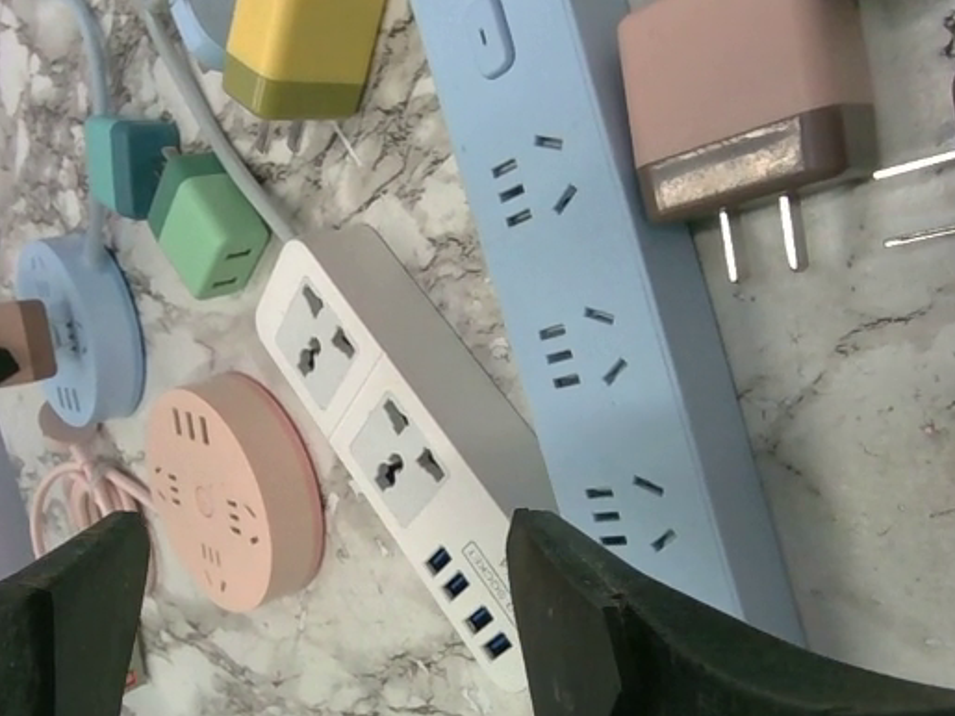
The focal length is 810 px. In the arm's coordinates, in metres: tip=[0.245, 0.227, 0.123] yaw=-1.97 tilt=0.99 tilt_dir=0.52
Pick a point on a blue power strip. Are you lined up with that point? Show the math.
Blue power strip: at (612, 334)
Going straight down, the gripper lands at: (591, 429)
Offset right in the image: about 0.004 m
Offset up in the image: about 0.024 m
Image right, in the arm's axes = (cos(yaw), sin(yaw)) = (cos(-1.97), sin(-1.97)) = (-0.389, -0.921)
Image up, in the arm's axes = (-sin(yaw), cos(yaw)) = (0.921, -0.389)
Move = offset right * image right + offset up * image up = 0.004 * (-0.389, -0.921) + 0.024 * (0.921, -0.389) = (0.021, -0.013) m
New position = tip + move = (0.245, 0.227) + (0.021, -0.013) = (0.266, 0.214) m
Length of the move = sqrt(0.021^2 + (-0.013)^2) = 0.025 m
Lined up (within 0.02 m)? 0.025 >= 0.02, so no
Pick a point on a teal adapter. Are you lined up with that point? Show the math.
Teal adapter: at (210, 229)
Going straight down, the gripper lands at: (591, 429)
Offset right in the image: about -0.177 m
Offset up in the image: about 0.035 m
Image right, in the arm's axes = (cos(yaw), sin(yaw)) = (cos(-1.97), sin(-1.97)) = (-0.389, -0.921)
Image up, in the arm's axes = (-sin(yaw), cos(yaw)) = (0.921, -0.389)
Move = offset right * image right + offset up * image up = -0.177 * (-0.389, -0.921) + 0.035 * (0.921, -0.389) = (0.101, 0.149) m
New position = tip + move = (0.245, 0.227) + (0.101, 0.149) = (0.346, 0.376) m
Length of the move = sqrt(0.101^2 + 0.149^2) = 0.180 m
Lined up (within 0.02 m)? 0.180 >= 0.02, so no
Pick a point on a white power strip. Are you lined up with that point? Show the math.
White power strip: at (427, 433)
Going straight down, the gripper lands at: (591, 429)
Offset right in the image: about -0.054 m
Offset up in the image: about -0.015 m
Image right, in the arm's axes = (cos(yaw), sin(yaw)) = (cos(-1.97), sin(-1.97)) = (-0.389, -0.921)
Image up, in the arm's axes = (-sin(yaw), cos(yaw)) = (0.921, -0.389)
Move = offset right * image right + offset up * image up = -0.054 * (-0.389, -0.921) + (-0.015) * (0.921, -0.389) = (0.007, 0.056) m
New position = tip + move = (0.245, 0.227) + (0.007, 0.056) = (0.252, 0.283) m
Length of the move = sqrt(0.007^2 + 0.056^2) = 0.056 m
Lined up (within 0.02 m)? 0.056 >= 0.02, so no
